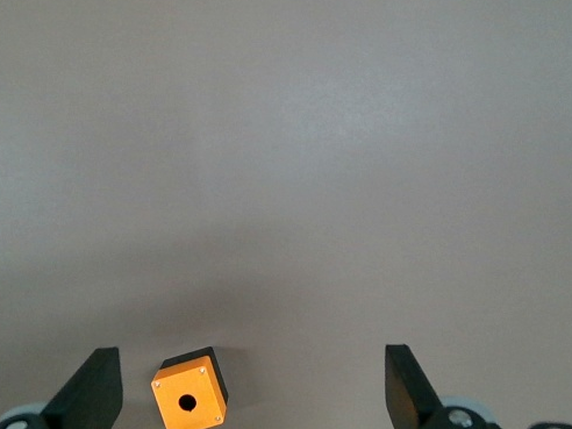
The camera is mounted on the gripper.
- Teleop check — nudging the hand 0.3 meters forward, would it still be short of the orange box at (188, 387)?
A) Yes
B) No
- A
- Tell me whether the orange box is above or below the gripper axis in the wrist view, and how far.
A) 0.232 meters up
B) 0.232 meters down
- B
- You're trying to reach the orange box. Move left or right?
A) left
B) right
- A
